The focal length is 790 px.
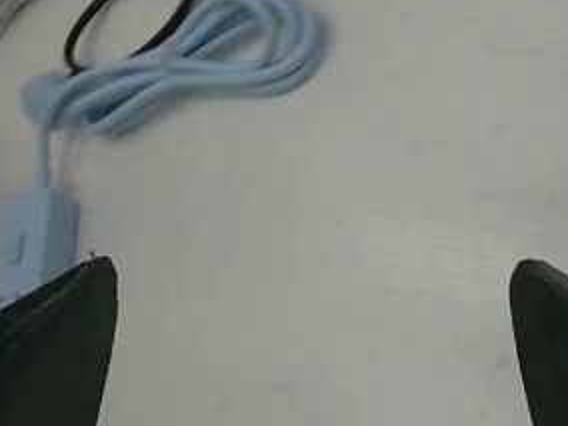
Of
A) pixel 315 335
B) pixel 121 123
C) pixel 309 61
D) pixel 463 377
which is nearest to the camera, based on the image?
pixel 463 377

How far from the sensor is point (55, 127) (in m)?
0.498

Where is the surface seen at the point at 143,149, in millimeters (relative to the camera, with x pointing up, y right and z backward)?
(38, -83, -469)

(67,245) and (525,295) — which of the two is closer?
(525,295)

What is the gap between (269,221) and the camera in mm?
392

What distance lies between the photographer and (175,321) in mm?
417

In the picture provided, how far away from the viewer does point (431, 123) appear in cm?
34.5

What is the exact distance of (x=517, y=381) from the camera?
0.293 meters

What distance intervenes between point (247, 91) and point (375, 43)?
0.078 meters

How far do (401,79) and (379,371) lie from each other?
0.132 metres

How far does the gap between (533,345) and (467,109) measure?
216 mm

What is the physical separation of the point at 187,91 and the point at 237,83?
2.22 inches

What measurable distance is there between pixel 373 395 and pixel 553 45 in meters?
0.163

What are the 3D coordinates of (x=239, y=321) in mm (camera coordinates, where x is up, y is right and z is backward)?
(-52, -22, -389)

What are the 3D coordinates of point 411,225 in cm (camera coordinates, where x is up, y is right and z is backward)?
(-0.5, 5.5, -33.9)

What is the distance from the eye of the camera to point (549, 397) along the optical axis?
4.90 inches

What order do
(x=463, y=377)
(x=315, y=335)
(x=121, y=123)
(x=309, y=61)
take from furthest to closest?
(x=121, y=123) > (x=309, y=61) > (x=315, y=335) > (x=463, y=377)

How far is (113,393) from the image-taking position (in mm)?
433

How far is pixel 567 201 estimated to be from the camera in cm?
29.7

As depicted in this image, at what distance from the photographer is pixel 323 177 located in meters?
0.377

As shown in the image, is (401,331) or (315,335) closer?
(401,331)

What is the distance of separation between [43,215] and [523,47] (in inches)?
11.37

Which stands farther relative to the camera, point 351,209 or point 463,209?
point 351,209
